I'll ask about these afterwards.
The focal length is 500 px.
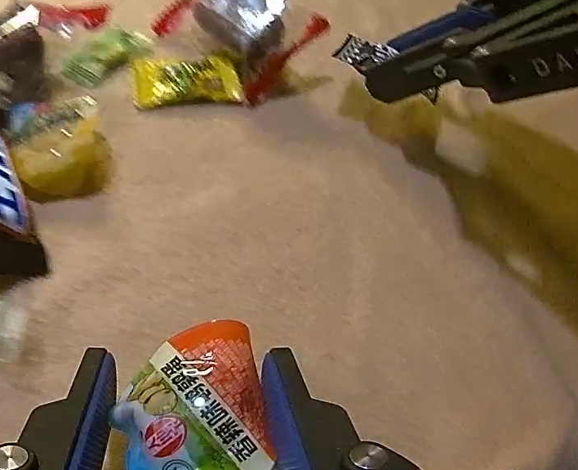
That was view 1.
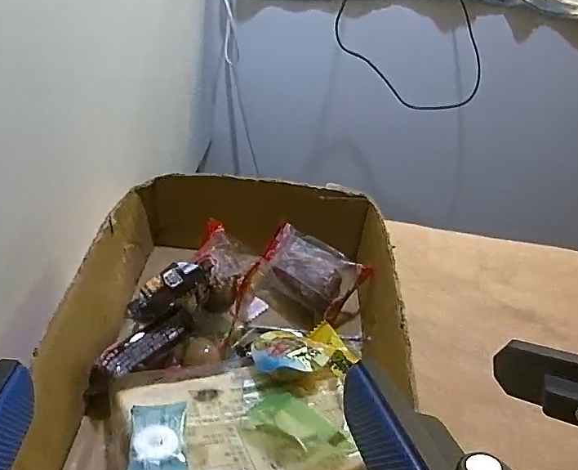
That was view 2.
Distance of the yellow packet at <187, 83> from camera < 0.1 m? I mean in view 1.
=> No.
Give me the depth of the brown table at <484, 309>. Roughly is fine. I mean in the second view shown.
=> 0.35 m.
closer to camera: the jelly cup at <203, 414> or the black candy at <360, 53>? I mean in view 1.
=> The jelly cup.
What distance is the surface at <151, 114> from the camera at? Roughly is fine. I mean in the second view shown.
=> 0.49 m.
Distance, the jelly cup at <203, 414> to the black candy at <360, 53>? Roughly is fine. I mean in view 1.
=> 0.18 m.
